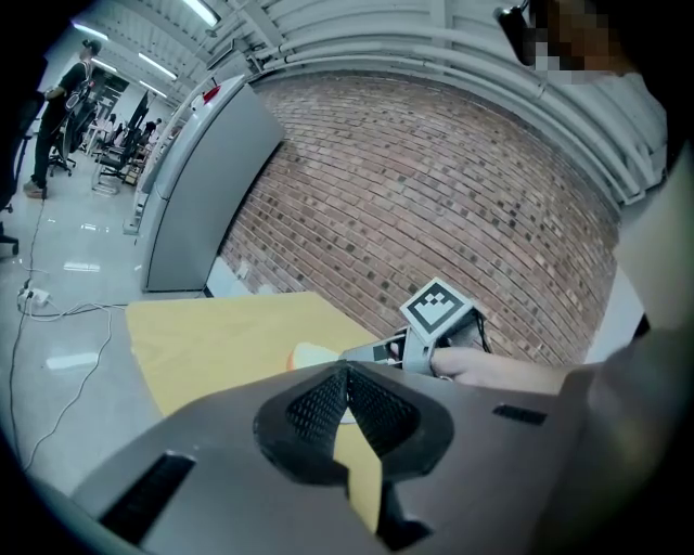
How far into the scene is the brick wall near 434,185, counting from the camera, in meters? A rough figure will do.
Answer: Approximately 0.75m.
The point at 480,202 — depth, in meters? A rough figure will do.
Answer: The camera is 0.67m from the point at 480,202.
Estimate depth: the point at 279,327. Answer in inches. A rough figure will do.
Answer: Roughly 14in from the viewpoint.
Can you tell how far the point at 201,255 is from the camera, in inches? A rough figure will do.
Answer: Depth: 41in.
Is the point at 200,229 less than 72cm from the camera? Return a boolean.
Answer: false
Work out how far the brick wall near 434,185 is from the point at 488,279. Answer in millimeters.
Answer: About 555mm apart.
